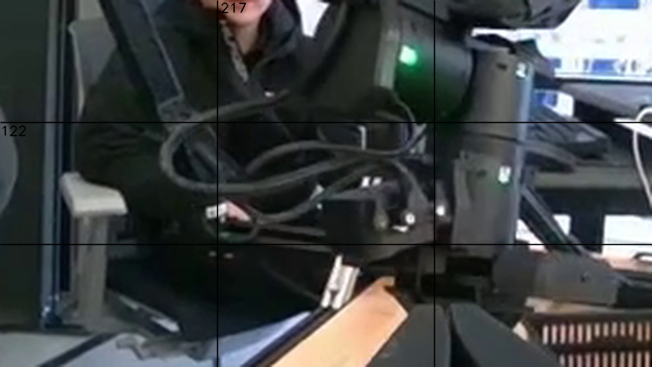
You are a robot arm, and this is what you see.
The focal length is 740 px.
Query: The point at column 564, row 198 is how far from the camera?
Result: That's 3 ft.
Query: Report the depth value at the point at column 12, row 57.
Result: It's 9 ft away.
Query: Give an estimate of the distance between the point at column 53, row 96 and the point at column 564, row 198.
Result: Approximately 6 ft.
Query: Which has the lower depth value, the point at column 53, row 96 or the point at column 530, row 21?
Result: The point at column 530, row 21 sits closer.
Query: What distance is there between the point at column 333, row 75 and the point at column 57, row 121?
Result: That's roughly 8 ft.
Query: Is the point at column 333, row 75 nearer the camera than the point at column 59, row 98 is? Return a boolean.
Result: True
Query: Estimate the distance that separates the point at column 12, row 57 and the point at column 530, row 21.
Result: Somewhere around 8 ft.
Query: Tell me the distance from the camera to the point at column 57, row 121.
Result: Somewhere near 8 ft.
